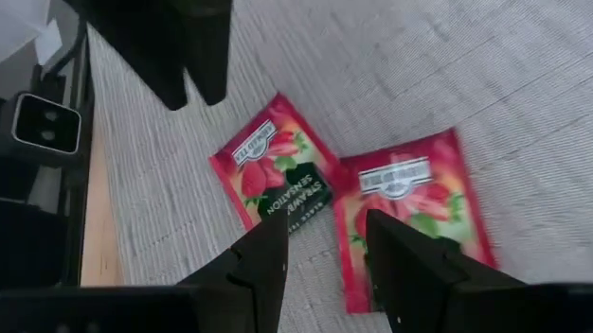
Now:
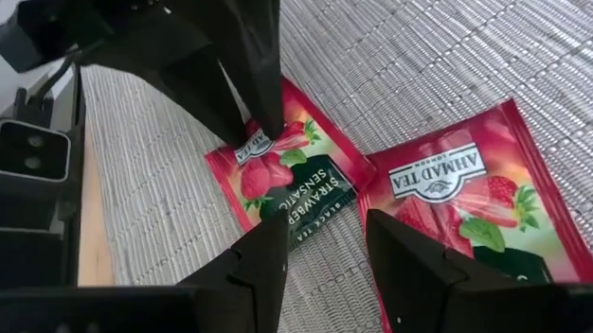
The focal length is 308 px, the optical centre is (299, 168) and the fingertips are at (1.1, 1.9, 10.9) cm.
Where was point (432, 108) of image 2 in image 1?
[397, 127]
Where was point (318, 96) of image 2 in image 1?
[308, 111]
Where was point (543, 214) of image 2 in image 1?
[466, 213]
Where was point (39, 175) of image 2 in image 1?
[52, 146]
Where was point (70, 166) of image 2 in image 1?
[80, 141]
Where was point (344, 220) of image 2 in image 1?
[323, 215]
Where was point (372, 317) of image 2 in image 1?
[336, 290]
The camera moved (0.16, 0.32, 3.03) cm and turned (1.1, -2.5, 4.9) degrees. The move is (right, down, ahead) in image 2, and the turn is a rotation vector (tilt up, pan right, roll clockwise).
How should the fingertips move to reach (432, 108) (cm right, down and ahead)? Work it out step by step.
In image 1: (397, 127)
Lens distortion: small
Corrected for the turn = (397, 127) rotated by (-1.1, 2.5, -4.9) degrees = (408, 124)
Parallax in x = 408 − 432 = -24 px
Pixels from centre = 408 − 299 = 109 px
Depth = (focal length × move right − pixels from centre × move ahead) ÷ parallax = (308 × 0.16 − 109 × 3.03) ÷ (-24) = (49.28 − 330.27) ÷ (-24) = -280.99 ÷ (-24) = 11.7 cm
Right of the camera = (x − centre x) × depth ÷ focal length = (432 − 299) × 11.7 ÷ 308 = 5.1 cm
Down from the camera = (y − centre y) × depth ÷ focal length = (108 − 168) × 11.7 ÷ 308 = -2.3 cm
From the fingertips = (right, down, depth) − fingertips = (5.1, -2.3, 11.7) − (1.1, 1.9, 10.9) = (4.0, -4.2, 0.8) cm
Between the fingers? no
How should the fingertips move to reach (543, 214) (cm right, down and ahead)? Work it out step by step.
In image 1: (466, 213)
Lens distortion: small
Corrected for the turn = (466, 213) rotated by (-1.1, 2.5, -4.9) degrees = (488, 205)
Parallax in x = 488 − 543 = -55 px
Pixels from centre = 488 − 299 = 189 px
Depth = (focal length × move right − pixels from centre × move ahead) ÷ parallax = (308 × 0.16 − 189 × 3.03) ÷ (-55) = (49.28 − 572.67) ÷ (-55) = -523.39 ÷ (-55) = 9.5 cm
Right of the camera ≈ 7.7 cm
Down from the camera ≈ 1.5 cm
From the fingertips = (right, down, depth) − fingertips = (7.7, 1.5, 9.5) − (1.1, 1.9, 10.9) = (6.6, -0.4, -1.4) cm
Between the fingers? no
